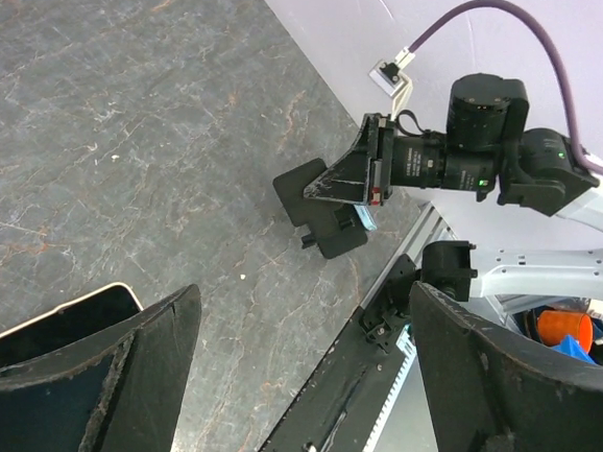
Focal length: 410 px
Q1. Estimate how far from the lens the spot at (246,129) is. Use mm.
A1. Somewhere near 629 mm.

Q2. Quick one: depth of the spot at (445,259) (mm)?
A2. I'd say 574 mm.

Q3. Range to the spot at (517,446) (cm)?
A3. 7.0 cm.

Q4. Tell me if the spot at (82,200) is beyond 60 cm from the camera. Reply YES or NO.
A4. NO.

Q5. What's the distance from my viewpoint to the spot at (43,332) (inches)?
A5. 13.6 in from the camera.

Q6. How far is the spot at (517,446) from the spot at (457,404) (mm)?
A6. Just about 29 mm.

